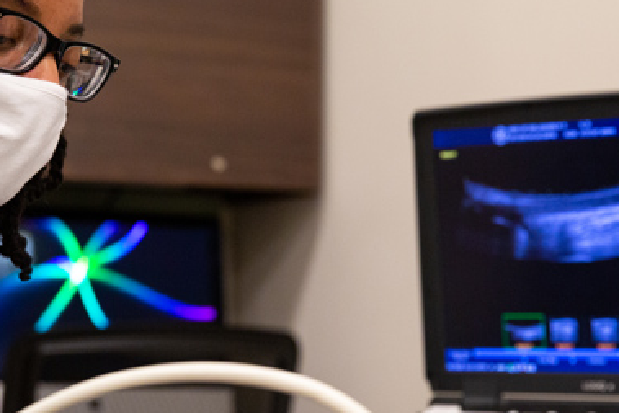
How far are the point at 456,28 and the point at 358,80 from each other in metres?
0.27

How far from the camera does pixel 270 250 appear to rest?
2859mm

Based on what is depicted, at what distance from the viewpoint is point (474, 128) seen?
1536 mm

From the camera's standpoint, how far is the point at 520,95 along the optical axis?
2.31 m

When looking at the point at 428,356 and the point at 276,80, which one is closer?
the point at 428,356

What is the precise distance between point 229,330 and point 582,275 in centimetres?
72

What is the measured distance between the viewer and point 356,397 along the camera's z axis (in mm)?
2583

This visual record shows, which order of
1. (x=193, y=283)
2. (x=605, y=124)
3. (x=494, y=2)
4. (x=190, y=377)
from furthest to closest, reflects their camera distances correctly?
(x=193, y=283)
(x=494, y=2)
(x=605, y=124)
(x=190, y=377)

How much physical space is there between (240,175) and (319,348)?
399 millimetres

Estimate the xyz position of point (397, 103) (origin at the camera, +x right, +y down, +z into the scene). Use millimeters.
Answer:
(168, -198, 2540)

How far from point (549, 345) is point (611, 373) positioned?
76 mm

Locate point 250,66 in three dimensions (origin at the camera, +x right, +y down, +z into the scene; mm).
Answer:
(-119, -284, 2635)

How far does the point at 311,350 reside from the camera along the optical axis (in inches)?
107

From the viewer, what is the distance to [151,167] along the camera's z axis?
8.18ft

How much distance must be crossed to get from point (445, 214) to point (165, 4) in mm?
1146

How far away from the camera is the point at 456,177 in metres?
1.54

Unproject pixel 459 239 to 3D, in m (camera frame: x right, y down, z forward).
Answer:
(0.17, 0.04, 1.55)

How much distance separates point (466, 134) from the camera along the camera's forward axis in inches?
60.6

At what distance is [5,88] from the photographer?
2.86 feet

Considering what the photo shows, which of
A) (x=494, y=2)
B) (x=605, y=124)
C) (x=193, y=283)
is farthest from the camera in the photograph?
(x=193, y=283)

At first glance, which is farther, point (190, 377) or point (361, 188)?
point (361, 188)

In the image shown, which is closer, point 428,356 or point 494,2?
point 428,356

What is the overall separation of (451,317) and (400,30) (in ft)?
3.64
